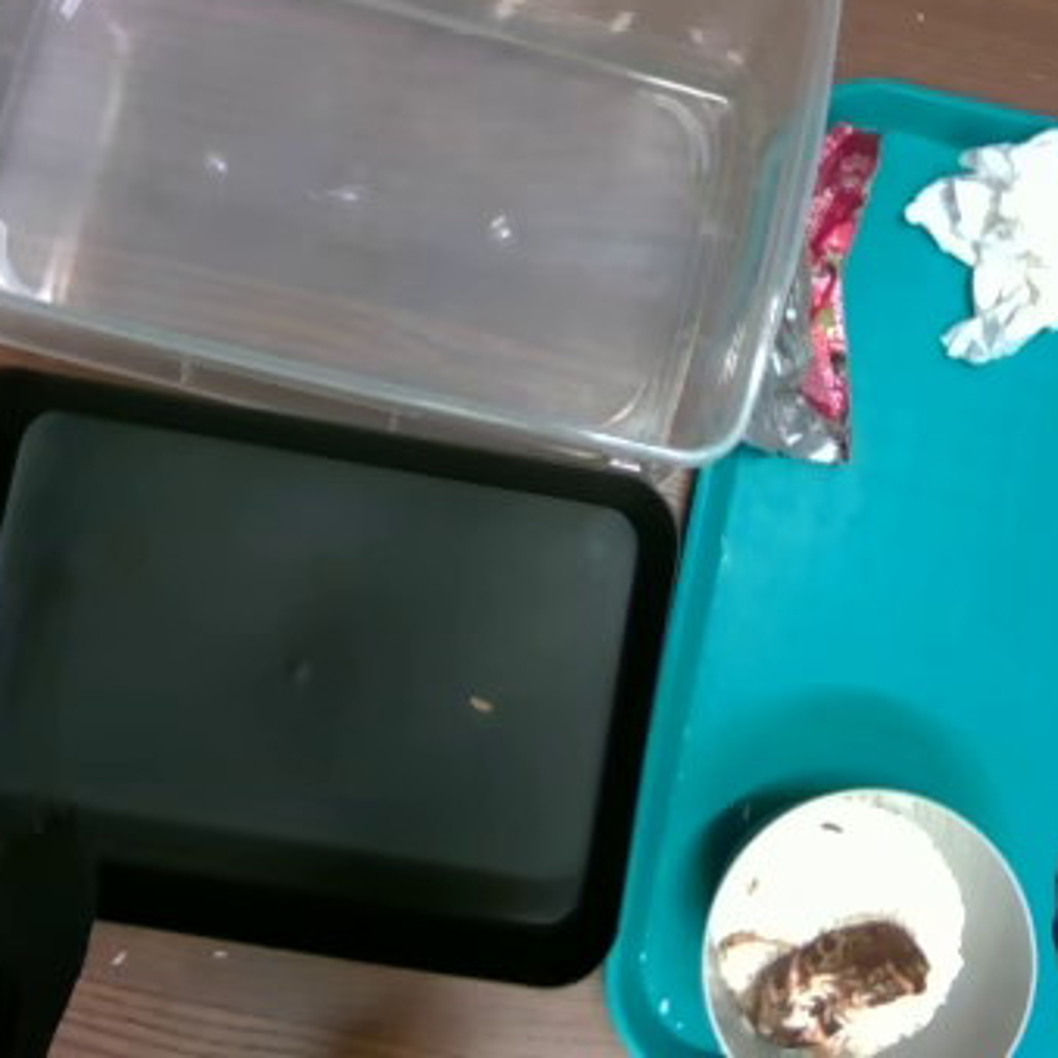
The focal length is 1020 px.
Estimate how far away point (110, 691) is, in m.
0.391
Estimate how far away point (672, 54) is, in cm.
41.6
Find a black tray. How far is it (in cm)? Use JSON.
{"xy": [276, 638], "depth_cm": 39.7}
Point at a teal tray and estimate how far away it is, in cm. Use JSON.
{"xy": [1003, 610], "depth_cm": 41.8}
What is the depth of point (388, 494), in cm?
40.4
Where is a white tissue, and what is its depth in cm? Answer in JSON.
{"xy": [1025, 220], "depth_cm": 40.2}
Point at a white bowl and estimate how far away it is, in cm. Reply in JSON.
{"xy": [1003, 981], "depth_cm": 37.4}
